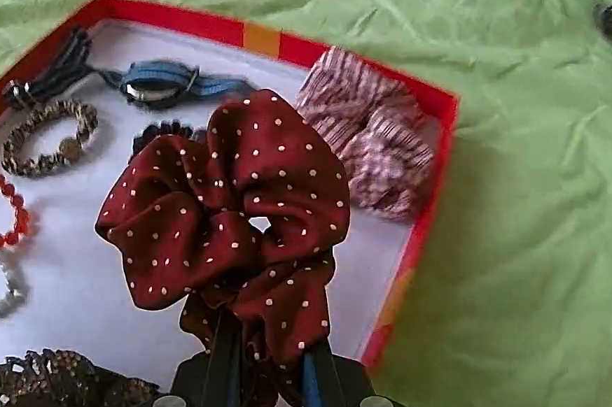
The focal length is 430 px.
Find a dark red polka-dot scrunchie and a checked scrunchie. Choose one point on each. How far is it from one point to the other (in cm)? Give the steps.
Dark red polka-dot scrunchie: at (231, 205), depth ≈ 11.6 cm
Checked scrunchie: at (371, 136), depth ≈ 18.9 cm
Offset in the image plane ≈ 6.6 cm
Depth offset = 18.9 - 11.6 = 7.3 cm
Straight-line distance = √(offset in the image plane² + depth offset²) = √(6.6² + 7.3²) = 9.8 cm
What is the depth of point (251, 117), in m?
0.124
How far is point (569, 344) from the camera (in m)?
0.162
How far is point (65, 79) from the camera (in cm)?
25.1
